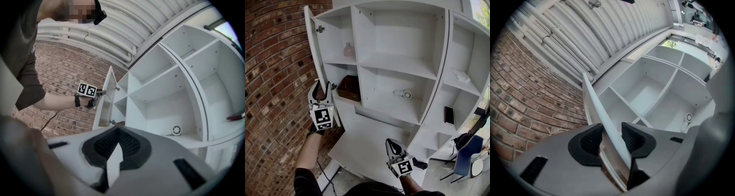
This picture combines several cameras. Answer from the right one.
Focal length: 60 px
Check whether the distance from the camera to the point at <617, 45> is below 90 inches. Yep.
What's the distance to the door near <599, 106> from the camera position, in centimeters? 11.7 centimeters.
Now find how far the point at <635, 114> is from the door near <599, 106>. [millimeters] 212 millimeters.
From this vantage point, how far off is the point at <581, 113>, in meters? 0.557 meters.
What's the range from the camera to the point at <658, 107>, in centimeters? 39.5 centimeters.
